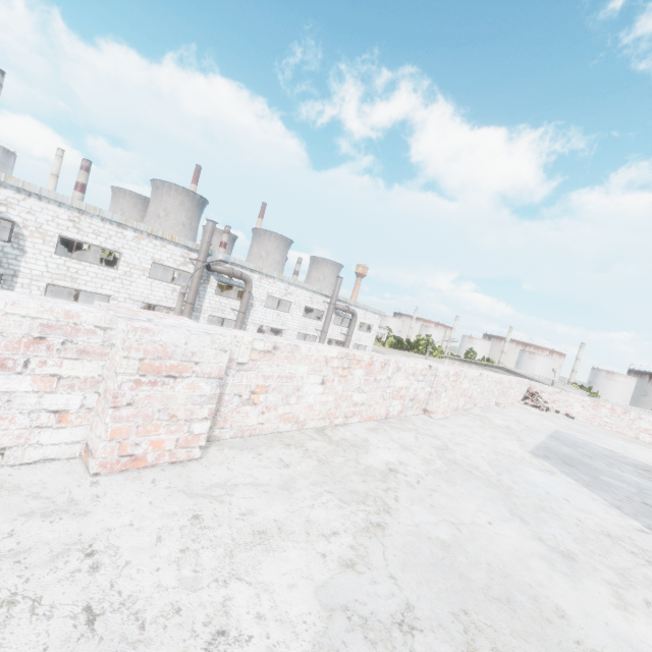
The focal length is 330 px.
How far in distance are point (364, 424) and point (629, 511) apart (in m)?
2.85

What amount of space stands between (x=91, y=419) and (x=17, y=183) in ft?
63.8

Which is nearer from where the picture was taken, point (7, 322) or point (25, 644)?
point (25, 644)

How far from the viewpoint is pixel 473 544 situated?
6.63 feet

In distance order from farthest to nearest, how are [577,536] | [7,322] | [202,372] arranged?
[577,536] > [202,372] > [7,322]

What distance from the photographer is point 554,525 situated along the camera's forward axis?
2.60 meters

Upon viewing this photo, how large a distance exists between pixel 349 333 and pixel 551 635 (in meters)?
32.6

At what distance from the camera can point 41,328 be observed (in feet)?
5.02

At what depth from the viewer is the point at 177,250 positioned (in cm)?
2072

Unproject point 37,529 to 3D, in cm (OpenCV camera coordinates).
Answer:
(-114, 80, 128)

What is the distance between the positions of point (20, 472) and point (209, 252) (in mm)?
22133

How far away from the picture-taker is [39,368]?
5.12 feet

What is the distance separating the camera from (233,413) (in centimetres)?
246

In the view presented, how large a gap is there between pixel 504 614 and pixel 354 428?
2117 mm

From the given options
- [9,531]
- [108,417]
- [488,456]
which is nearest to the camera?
[9,531]

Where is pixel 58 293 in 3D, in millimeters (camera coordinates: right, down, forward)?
(-25225, -3027, 30750)

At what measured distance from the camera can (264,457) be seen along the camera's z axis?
2357 millimetres

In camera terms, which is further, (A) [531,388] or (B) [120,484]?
(A) [531,388]

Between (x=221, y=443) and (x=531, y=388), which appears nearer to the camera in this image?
(x=221, y=443)

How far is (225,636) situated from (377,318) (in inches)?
1524

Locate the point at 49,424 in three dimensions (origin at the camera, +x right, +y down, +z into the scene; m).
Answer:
(-1.39, 0.49, 1.64)

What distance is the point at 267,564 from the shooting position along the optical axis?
4.68 feet

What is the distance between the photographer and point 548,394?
37.9 feet
